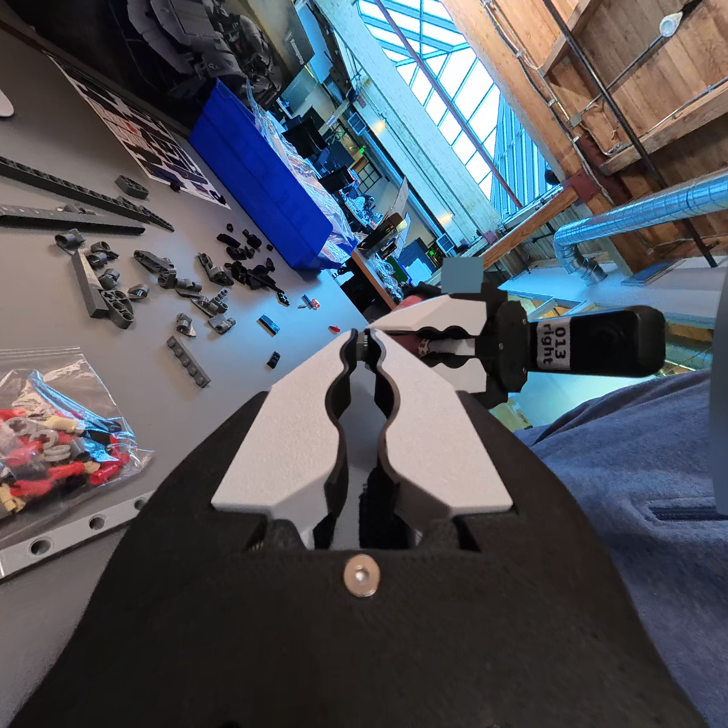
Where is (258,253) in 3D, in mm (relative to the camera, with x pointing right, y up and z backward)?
(-155, 161, -447)

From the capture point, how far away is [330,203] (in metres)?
0.598

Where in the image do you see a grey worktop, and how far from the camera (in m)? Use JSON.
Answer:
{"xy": [59, 130], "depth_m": 0.256}

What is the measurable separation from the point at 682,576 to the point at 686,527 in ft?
0.092

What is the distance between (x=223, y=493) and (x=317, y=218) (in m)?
0.500

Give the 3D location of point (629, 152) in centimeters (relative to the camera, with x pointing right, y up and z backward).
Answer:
(259.2, 205.6, -297.7)

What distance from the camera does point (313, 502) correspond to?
68 millimetres

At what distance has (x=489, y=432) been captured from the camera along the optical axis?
3.17 inches

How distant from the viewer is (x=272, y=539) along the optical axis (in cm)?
5.7

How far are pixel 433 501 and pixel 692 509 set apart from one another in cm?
22.9

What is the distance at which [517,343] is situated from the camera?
244mm

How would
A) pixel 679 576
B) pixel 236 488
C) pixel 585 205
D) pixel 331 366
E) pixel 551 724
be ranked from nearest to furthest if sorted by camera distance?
pixel 551 724 → pixel 236 488 → pixel 331 366 → pixel 679 576 → pixel 585 205

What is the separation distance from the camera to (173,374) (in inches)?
7.82

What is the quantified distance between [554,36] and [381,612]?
509.1 centimetres

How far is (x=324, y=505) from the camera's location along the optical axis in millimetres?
72

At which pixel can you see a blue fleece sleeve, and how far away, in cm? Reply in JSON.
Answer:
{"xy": [630, 492], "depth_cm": 21.3}

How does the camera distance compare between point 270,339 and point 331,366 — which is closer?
point 331,366

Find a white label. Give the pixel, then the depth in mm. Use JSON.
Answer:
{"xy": [553, 346], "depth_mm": 236}

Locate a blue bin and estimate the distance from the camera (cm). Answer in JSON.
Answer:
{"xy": [260, 193], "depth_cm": 49.9}

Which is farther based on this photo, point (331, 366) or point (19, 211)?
point (19, 211)

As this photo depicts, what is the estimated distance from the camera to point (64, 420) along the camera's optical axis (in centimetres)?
12.8
